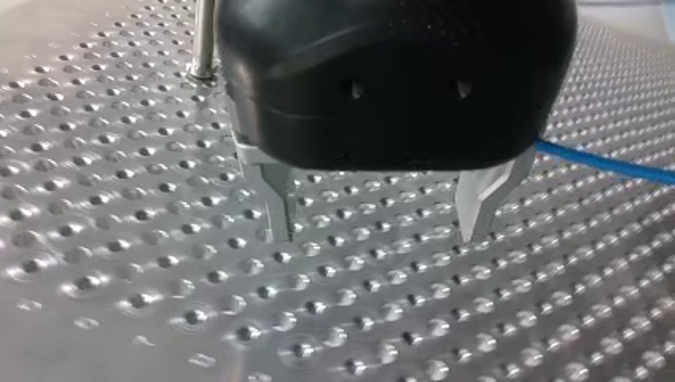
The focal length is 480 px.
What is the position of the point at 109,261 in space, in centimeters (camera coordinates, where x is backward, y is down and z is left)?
(-18.2, 2.1, 8.8)

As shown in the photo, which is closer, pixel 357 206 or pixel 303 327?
pixel 303 327

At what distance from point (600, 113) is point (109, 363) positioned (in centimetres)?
41.8

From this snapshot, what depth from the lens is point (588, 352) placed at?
8.20 inches

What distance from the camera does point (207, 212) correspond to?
21.4 centimetres

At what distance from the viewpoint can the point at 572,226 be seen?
0.28 m

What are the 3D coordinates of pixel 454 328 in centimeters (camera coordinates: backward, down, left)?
(-19.9, 5.0, -4.6)

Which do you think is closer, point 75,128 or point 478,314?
point 478,314

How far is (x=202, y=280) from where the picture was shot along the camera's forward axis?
0.608 ft

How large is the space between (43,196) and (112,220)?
3.0cm

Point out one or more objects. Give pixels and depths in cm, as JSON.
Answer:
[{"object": "upright post", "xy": [206, 37], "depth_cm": 28.5}]

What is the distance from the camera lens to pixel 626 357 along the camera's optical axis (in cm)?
21.2

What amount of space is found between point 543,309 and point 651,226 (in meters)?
0.13

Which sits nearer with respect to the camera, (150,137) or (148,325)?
(148,325)

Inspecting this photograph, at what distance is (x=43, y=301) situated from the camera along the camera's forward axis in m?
0.16

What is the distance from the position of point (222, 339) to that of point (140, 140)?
0.12 m

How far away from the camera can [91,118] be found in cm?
24.4

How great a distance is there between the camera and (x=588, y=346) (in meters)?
0.21
